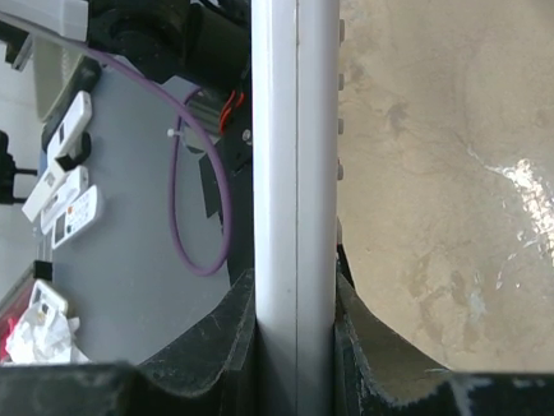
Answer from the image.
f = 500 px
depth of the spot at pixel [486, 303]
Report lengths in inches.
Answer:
9.8 inches
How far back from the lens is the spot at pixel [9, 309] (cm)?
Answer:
78.0 centimeters
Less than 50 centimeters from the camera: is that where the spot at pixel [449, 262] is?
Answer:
yes
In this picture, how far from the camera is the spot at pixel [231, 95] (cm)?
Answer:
44.9 centimeters
